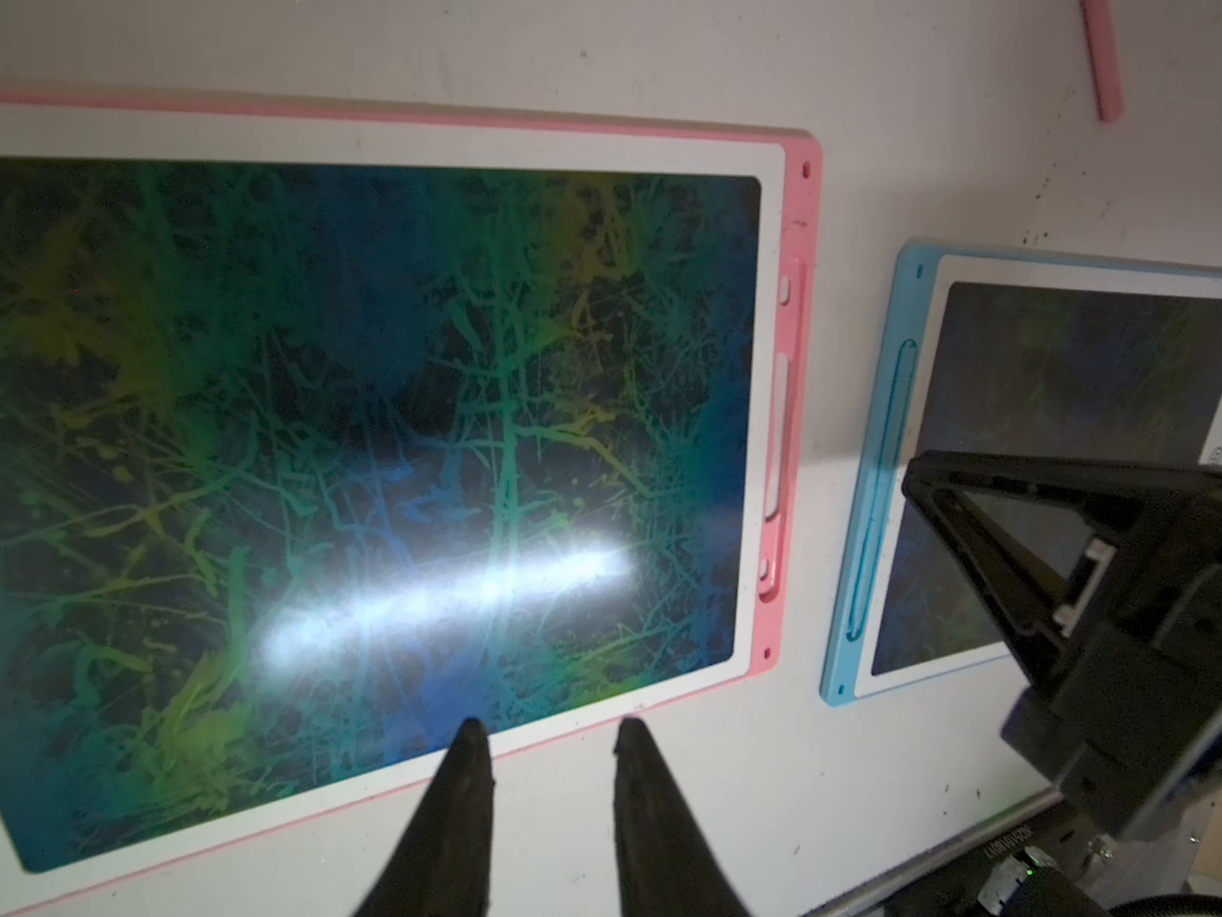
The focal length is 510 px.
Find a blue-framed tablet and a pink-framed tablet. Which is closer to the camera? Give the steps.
Blue-framed tablet: at (1039, 354), depth ≈ 22.9 cm
Pink-framed tablet: at (315, 409), depth ≈ 13.8 cm
Depths: 13.8 < 22.9
Closer: pink-framed tablet
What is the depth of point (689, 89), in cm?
15.2
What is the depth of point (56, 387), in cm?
11.8
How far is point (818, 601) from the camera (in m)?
0.225
